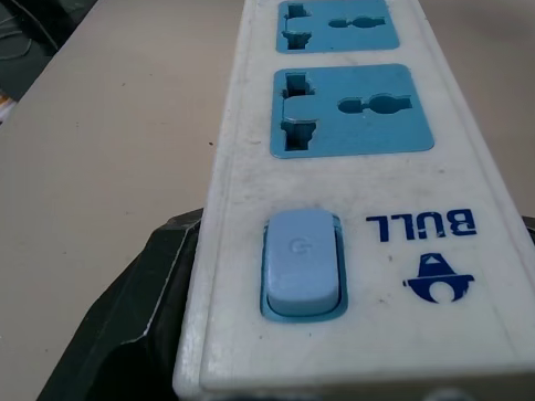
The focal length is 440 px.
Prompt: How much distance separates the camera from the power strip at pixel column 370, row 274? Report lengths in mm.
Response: 65 millimetres, roughly.

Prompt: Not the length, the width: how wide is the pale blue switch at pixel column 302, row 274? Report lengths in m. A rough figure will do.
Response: My estimate is 0.01 metres.

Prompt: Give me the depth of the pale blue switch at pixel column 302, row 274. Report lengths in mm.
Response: The pale blue switch at pixel column 302, row 274 sits about 63 millimetres away.

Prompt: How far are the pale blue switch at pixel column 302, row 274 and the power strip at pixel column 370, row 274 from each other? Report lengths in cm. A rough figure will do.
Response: Straight line: 1 centimetre.

